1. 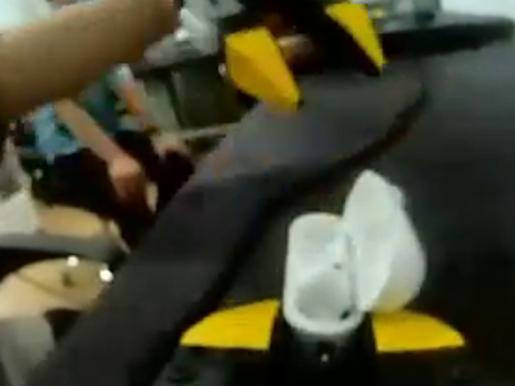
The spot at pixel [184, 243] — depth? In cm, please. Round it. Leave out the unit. 21
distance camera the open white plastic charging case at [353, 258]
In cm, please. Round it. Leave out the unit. 11
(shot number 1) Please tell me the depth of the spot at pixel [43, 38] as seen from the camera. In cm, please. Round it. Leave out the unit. 30
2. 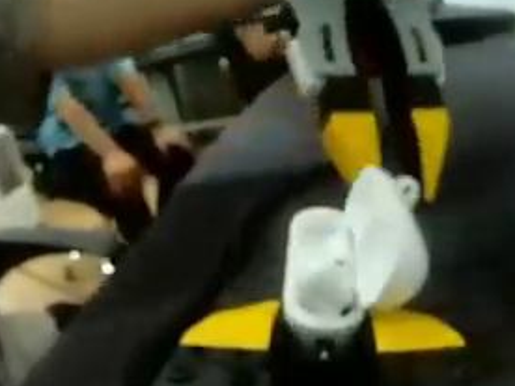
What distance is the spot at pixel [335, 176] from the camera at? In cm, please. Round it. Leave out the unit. 24
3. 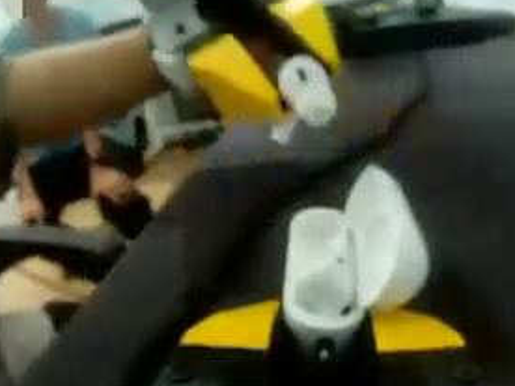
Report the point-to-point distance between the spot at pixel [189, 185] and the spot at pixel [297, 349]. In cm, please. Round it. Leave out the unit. 19
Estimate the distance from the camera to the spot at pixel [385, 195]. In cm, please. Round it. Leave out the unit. 11
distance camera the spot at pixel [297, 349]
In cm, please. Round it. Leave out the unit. 11
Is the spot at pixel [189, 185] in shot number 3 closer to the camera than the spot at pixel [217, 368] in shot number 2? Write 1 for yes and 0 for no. 0
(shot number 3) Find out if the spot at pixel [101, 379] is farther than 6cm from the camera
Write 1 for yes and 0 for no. 1
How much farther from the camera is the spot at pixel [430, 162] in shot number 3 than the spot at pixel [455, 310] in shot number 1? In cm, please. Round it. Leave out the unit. 10
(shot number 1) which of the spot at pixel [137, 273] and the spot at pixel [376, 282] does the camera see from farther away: spot at pixel [137, 273]
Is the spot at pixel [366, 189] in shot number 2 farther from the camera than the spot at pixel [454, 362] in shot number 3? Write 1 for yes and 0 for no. 1
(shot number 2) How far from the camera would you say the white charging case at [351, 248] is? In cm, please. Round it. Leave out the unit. 12
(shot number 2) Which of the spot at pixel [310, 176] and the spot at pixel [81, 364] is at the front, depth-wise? spot at pixel [81, 364]
